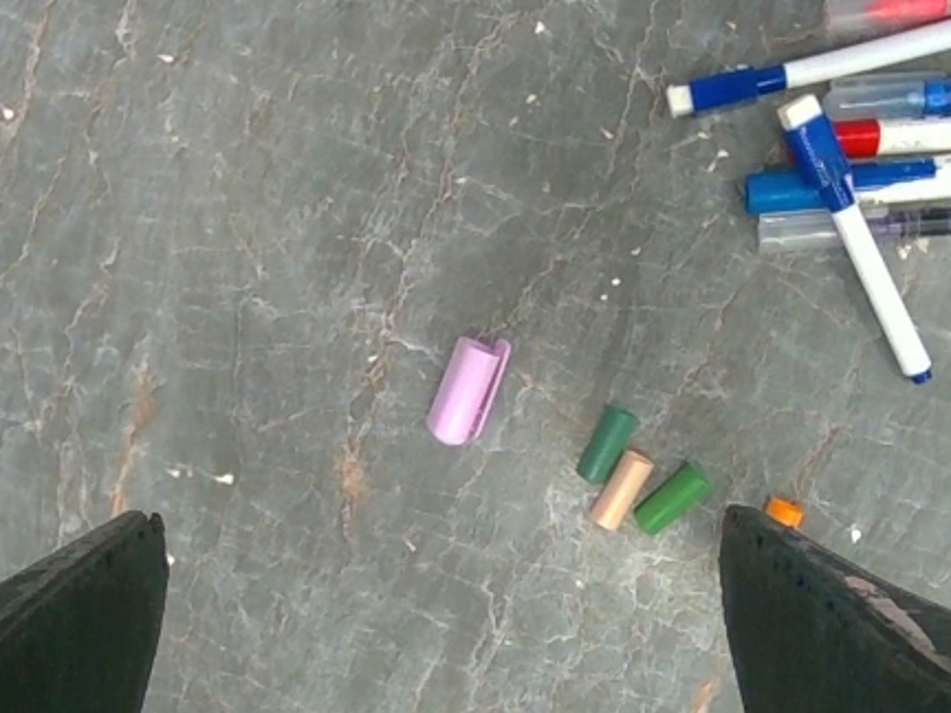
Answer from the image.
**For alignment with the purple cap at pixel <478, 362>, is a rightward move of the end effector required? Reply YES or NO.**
YES

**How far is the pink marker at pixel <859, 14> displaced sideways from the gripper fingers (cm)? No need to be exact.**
Maybe 15 centimetres to the right.

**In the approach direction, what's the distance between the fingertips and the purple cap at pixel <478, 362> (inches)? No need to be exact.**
Looks like 6 inches.

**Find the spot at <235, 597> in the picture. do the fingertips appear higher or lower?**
In the picture, the fingertips appear higher than the spot at <235, 597>.

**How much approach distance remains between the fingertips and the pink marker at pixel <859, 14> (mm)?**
Approximately 237 millimetres.

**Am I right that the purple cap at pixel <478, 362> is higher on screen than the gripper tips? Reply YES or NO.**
YES.

